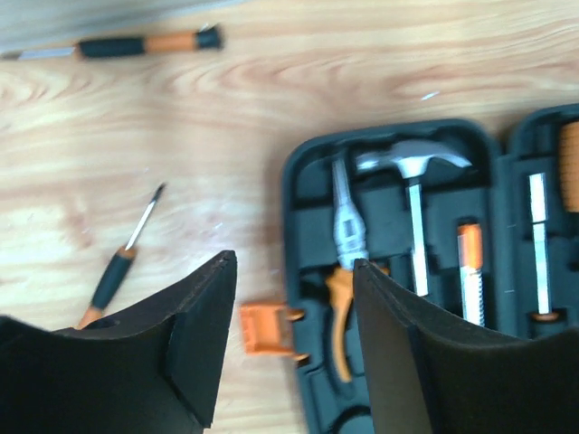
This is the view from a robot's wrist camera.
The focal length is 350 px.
<question>Along the approach direction, how far is the case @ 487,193 past the fingertips, in millimetres?</question>
<answer>About 82 mm</answer>
<question>Do you know how far the fingertips are from the dark-shafted screwdriver @ 118,268, in millimetres?</question>
<answer>About 152 mm</answer>
<question>gripper pushed 100 mm where it points... still short of the black-and-orange screwdriver handle @ 204,40?</question>
<answer>Yes</answer>
